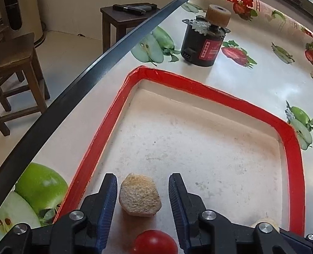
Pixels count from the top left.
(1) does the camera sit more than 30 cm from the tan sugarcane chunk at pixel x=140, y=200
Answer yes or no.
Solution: No
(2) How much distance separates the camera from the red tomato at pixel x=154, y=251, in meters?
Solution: It's roughly 0.102 m from the lens.
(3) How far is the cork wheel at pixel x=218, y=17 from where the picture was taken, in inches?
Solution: The camera is 8.5 in from the cork wheel at pixel x=218, y=17.
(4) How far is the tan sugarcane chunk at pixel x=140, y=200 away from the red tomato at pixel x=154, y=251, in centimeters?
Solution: That's roughly 3.6 cm.
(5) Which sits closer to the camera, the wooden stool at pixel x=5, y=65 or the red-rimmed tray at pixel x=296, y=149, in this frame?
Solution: The red-rimmed tray is closer to the camera.
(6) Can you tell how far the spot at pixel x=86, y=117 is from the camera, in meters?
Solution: I'd estimate 0.159 m.
